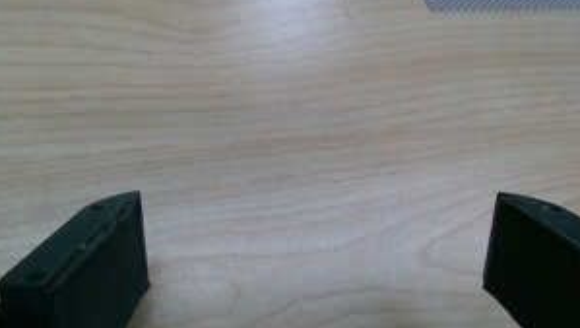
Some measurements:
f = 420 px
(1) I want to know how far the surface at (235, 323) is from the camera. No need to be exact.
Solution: Around 4 inches.
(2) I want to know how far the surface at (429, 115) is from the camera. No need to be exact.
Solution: Around 6 inches.
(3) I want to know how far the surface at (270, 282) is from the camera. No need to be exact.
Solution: Around 4 inches.
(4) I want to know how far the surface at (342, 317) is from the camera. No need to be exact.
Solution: Around 4 inches.
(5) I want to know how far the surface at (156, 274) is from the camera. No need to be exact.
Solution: Around 4 inches.
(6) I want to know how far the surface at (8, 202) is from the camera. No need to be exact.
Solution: Around 4 inches.
